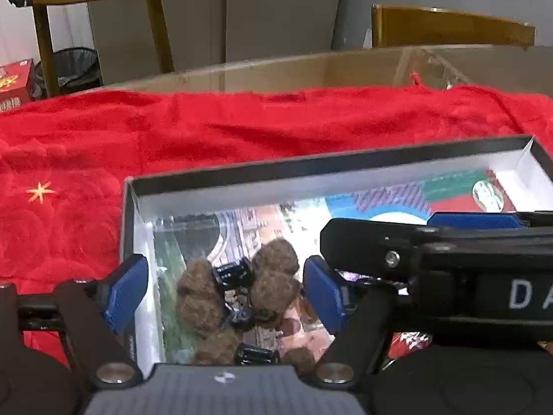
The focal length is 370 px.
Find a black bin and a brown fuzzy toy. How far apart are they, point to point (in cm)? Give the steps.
Black bin: pixel (75, 67), depth ≈ 132.6 cm
Brown fuzzy toy: pixel (272, 286), depth ≈ 15.2 cm
Gap across the image ≈ 76.7 cm
Depth gap = 132.6 − 15.2 = 117.4 cm
Distance = √(gap across the image² + depth gap²) = √(76.7² + 117.4²) = 140.2 cm
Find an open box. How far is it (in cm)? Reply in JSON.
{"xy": [326, 166], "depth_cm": 21.8}
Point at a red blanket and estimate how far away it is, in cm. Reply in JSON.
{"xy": [28, 171], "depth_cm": 24.9}
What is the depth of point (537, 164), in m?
0.234
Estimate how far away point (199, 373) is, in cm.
6.1
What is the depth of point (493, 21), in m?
0.580
